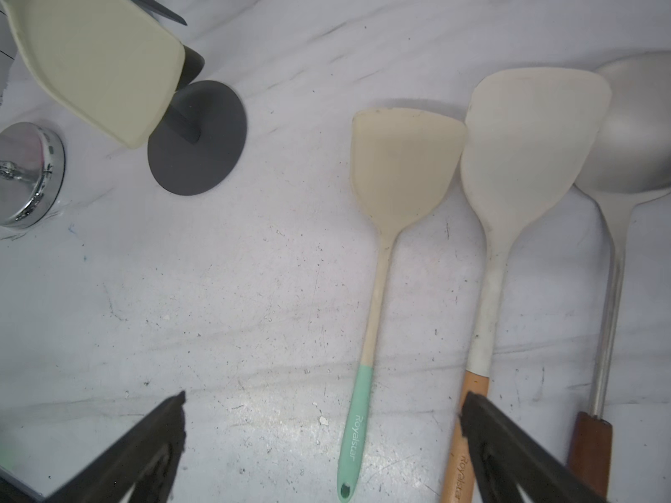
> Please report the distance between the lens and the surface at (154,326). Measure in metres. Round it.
Looks like 0.32 metres.
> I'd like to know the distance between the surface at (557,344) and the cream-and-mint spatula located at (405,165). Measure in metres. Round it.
Roughly 0.18 metres.
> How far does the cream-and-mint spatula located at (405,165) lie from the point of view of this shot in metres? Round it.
I'd estimate 0.25 metres.
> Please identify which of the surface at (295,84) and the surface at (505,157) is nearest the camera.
Closer: the surface at (505,157)
